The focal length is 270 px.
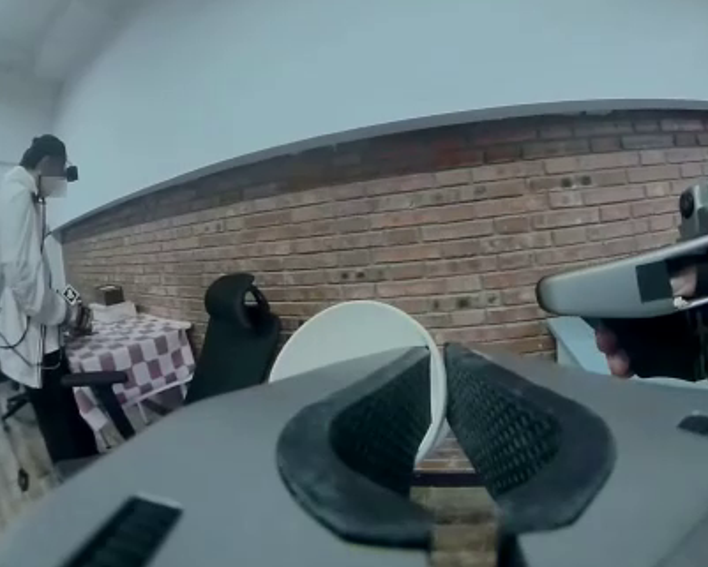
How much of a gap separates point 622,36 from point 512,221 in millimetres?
725

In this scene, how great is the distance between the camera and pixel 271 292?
43.92 inches

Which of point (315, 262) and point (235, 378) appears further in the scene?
point (315, 262)

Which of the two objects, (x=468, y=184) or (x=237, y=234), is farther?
(x=237, y=234)

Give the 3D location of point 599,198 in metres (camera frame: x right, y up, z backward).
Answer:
(0.755, 0.231, -0.572)

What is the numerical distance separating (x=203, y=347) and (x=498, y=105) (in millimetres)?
1317

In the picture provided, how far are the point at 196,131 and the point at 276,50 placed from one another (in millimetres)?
459

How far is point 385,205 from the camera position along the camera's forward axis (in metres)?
0.853

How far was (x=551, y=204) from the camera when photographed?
2.105 ft

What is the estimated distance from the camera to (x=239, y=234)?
112.4 centimetres

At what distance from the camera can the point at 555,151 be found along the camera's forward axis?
594 millimetres

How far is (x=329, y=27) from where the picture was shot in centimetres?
65.4

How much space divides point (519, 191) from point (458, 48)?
1.586 ft

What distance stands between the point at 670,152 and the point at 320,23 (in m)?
1.327

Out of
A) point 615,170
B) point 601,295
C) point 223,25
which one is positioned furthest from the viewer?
point 223,25

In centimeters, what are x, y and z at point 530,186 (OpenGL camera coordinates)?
(53.4, 28.3, -65.5)

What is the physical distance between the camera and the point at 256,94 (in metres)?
0.810

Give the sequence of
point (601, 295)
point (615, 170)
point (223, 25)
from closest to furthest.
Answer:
point (601, 295) < point (615, 170) < point (223, 25)

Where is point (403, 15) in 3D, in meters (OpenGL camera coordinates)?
(0.097, 0.815, -0.555)

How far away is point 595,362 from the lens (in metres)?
0.462

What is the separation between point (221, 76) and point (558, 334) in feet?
4.942

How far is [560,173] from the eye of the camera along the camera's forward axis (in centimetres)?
60.6

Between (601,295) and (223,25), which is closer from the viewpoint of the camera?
(601,295)
